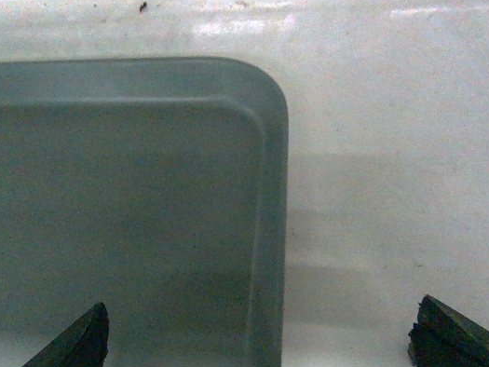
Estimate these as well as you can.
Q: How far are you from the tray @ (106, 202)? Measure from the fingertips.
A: ~7.4 cm
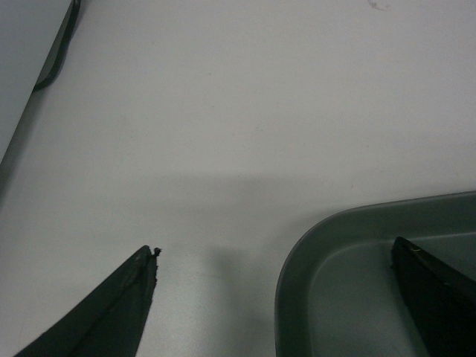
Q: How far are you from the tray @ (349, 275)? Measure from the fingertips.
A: ~3.1 cm
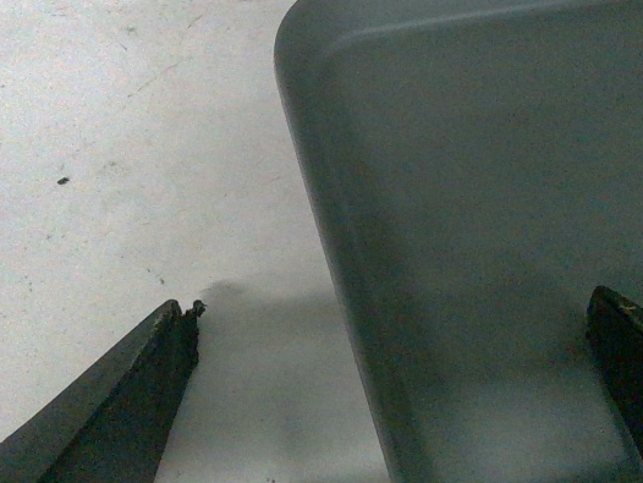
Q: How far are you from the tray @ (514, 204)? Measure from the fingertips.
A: ~4.6 cm
